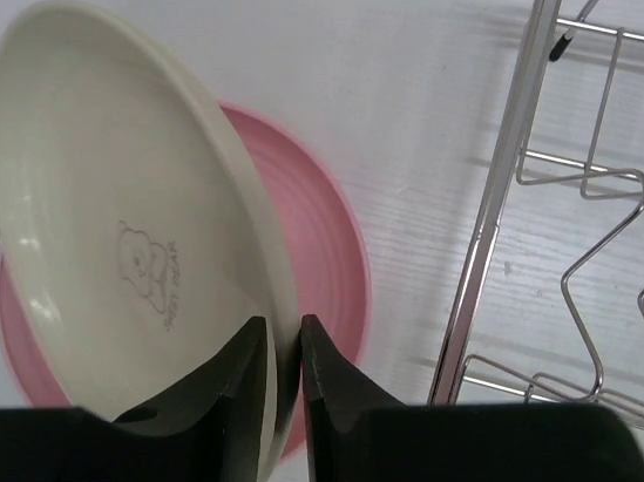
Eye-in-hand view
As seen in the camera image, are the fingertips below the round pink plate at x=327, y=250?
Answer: Yes.
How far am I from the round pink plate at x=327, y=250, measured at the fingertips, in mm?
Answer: Looks like 100 mm.
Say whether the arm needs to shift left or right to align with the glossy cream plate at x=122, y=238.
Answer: left
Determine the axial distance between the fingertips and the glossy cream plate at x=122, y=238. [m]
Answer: The glossy cream plate at x=122, y=238 is 0.045 m ahead.
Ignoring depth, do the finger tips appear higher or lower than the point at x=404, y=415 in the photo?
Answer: The finger tips are higher in the photo.
